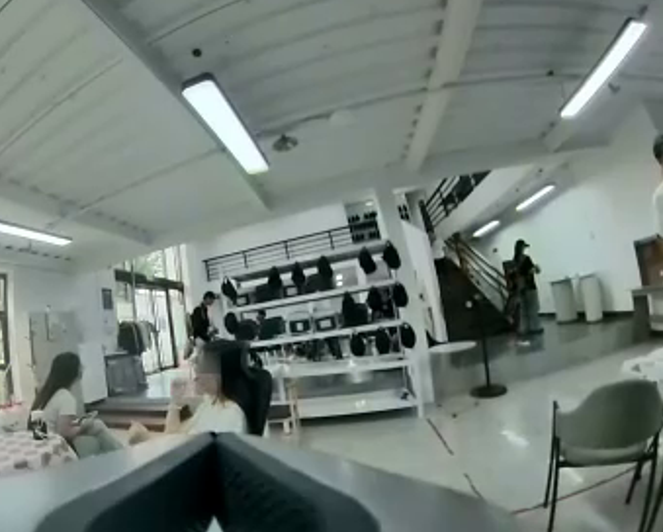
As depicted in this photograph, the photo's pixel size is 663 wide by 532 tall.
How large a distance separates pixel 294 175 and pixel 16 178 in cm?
315.6

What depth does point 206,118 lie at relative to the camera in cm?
171.6

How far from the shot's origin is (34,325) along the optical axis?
2786 mm

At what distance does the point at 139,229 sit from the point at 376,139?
3441 mm

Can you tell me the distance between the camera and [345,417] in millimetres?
3312

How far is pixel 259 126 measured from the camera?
2.564 m

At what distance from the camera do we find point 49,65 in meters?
1.089

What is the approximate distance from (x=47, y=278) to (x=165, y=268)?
2092 millimetres

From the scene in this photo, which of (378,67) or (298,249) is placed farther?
(298,249)

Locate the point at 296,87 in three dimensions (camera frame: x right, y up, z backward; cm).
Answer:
(-20.2, 144.6, -224.4)

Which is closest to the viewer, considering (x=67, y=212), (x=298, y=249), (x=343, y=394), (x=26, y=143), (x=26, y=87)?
(x=26, y=87)

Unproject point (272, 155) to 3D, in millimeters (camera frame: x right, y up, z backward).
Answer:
(-580, 1205, -3100)

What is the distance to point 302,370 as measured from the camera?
3210mm

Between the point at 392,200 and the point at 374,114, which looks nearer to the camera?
the point at 374,114

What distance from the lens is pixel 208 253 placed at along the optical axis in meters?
4.700

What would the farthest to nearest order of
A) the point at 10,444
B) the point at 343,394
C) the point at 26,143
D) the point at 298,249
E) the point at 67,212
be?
the point at 298,249, the point at 343,394, the point at 67,212, the point at 26,143, the point at 10,444

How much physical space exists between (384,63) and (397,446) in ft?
10.366

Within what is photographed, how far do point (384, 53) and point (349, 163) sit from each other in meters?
1.621

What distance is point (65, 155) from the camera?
71.91 inches

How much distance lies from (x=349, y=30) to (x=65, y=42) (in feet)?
6.014

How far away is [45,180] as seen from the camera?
6.476 feet

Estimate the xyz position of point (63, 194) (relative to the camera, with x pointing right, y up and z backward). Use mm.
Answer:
(-2826, 875, -2299)

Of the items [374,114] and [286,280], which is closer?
[374,114]
